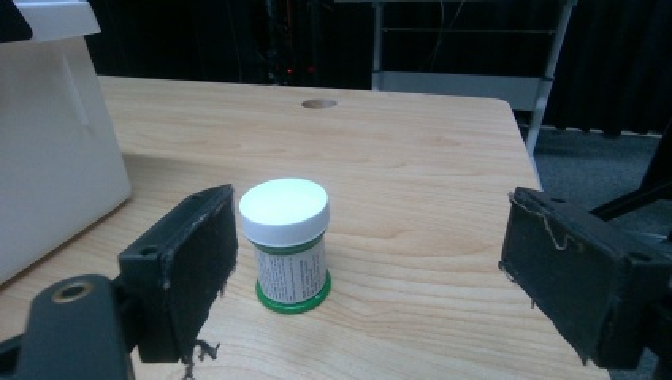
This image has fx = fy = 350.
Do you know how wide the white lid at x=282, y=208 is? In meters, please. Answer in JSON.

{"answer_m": 0.038}

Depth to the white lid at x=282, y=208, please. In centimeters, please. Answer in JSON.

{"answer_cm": 15.3}

